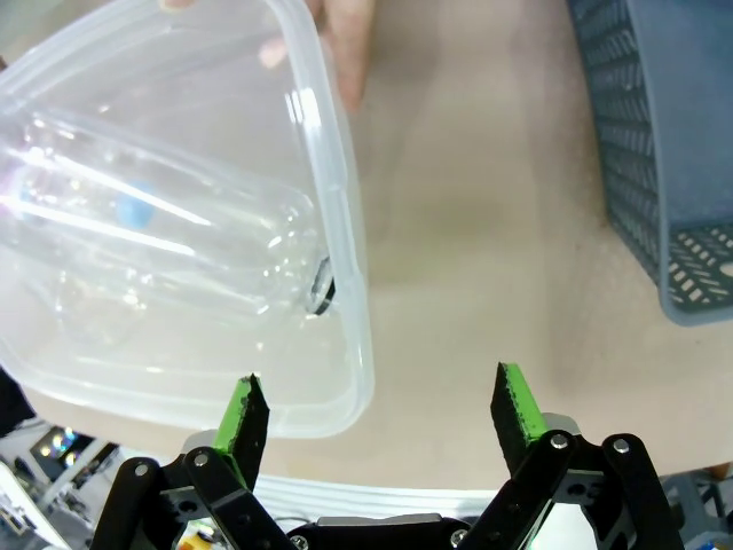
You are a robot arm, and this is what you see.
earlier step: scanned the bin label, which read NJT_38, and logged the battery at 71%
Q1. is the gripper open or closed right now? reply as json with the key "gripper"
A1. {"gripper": "open"}

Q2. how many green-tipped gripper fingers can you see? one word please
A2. two

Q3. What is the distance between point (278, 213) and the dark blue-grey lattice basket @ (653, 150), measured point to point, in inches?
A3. 9.7

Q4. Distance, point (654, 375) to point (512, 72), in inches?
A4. 11.5

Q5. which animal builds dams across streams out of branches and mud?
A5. the beaver

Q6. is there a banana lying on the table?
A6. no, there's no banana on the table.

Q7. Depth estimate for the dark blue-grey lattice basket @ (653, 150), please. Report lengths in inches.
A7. 6.3

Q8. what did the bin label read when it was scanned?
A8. it read NJT_38

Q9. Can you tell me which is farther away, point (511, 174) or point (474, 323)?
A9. point (474, 323)

